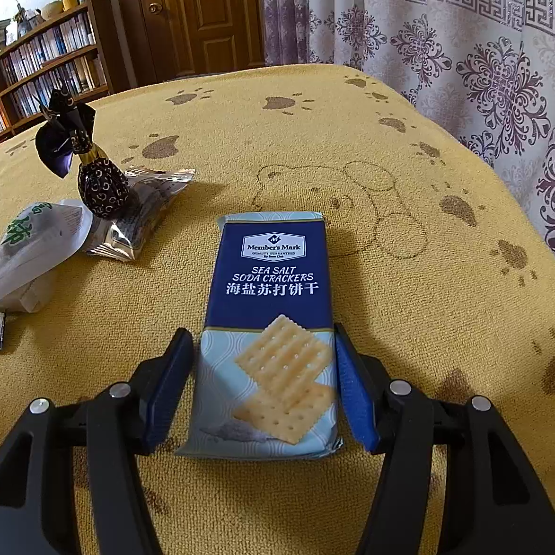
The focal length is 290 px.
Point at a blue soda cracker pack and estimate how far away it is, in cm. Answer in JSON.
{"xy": [264, 397], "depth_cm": 9.3}
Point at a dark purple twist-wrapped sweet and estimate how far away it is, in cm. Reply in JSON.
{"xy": [65, 136], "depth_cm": 11.0}
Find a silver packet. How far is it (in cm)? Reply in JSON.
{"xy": [119, 239], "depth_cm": 15.6}
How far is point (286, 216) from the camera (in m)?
0.148
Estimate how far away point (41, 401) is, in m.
0.061
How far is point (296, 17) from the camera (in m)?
0.899
